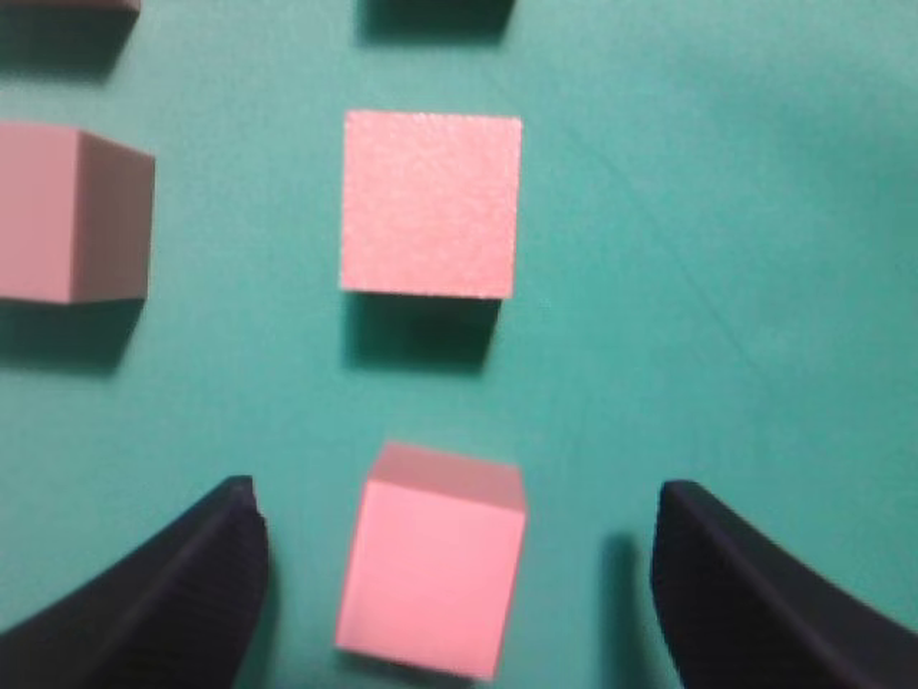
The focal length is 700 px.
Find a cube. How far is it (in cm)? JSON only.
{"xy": [441, 523], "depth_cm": 12.8}
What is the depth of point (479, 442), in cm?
15.2
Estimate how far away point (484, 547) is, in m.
0.128
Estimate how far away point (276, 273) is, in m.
0.151
